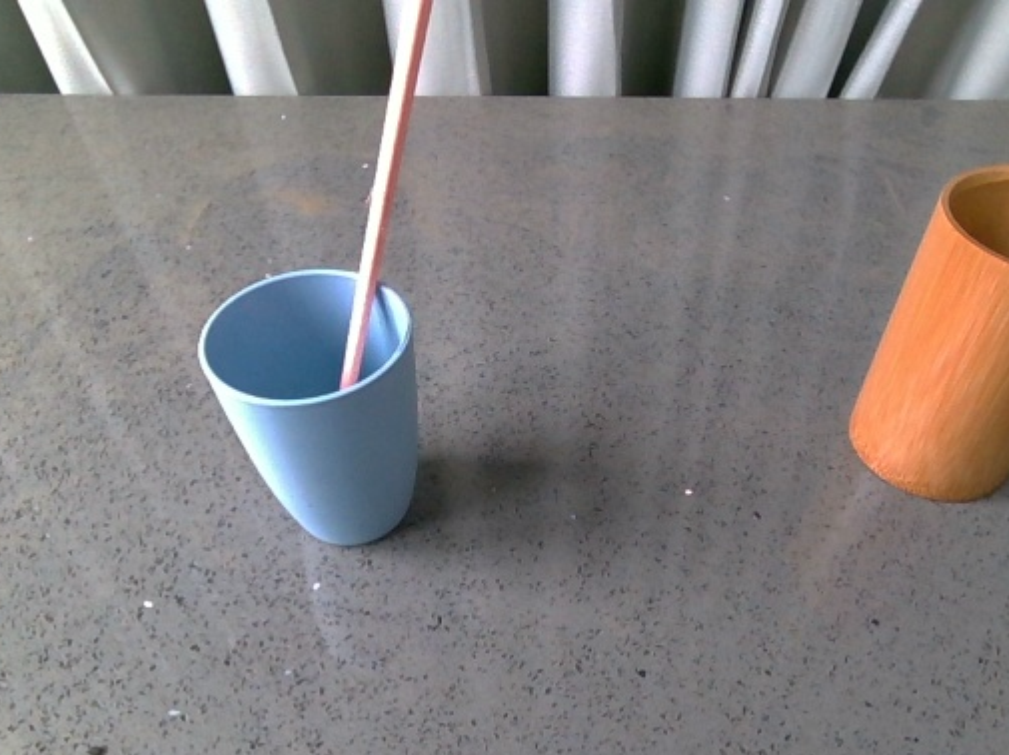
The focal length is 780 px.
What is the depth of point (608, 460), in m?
0.402
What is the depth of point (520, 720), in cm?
31.3
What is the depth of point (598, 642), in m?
0.334
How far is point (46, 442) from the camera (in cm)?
40.6
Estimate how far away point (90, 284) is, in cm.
49.1
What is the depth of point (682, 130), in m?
0.623
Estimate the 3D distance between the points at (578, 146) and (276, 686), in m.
0.470
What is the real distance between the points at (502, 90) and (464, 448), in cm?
41.4
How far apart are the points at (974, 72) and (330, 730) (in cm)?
72.9
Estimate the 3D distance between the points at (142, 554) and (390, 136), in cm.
22.1
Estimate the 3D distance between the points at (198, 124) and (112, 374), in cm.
29.0
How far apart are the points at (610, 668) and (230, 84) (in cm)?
61.9
